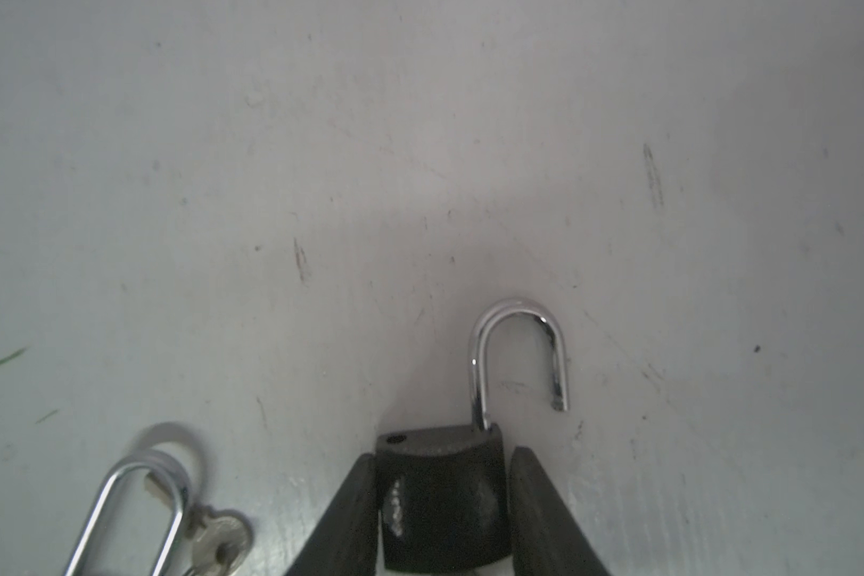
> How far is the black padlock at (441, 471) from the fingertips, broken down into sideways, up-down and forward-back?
right: 2mm, up: 13mm, back: 7mm
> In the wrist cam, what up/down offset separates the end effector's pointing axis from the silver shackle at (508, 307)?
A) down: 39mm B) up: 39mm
B) up: 39mm
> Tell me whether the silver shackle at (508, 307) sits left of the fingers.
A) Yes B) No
B) No
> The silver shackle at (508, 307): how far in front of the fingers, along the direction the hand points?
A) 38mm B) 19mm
B) 19mm
